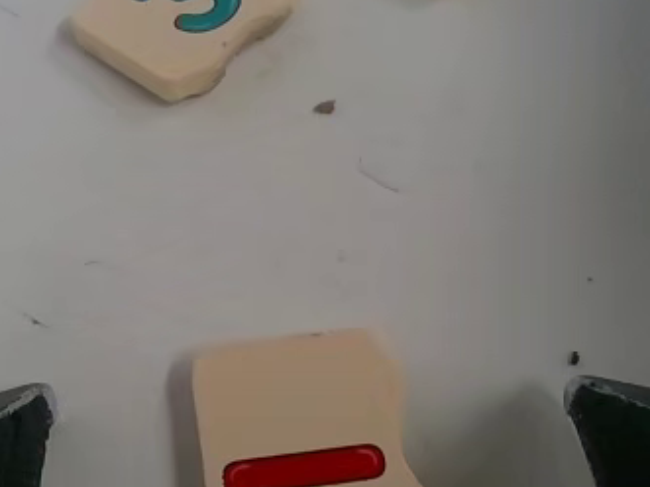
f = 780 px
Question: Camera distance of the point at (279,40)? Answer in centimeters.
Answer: 14.0cm.

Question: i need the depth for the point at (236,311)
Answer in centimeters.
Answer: 11.0cm.

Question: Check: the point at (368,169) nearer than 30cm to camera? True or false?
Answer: True.

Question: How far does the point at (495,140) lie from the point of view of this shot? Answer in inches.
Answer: 5.3in.

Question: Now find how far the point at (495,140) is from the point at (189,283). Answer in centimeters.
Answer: 5.7cm.

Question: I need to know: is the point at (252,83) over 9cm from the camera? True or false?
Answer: True.

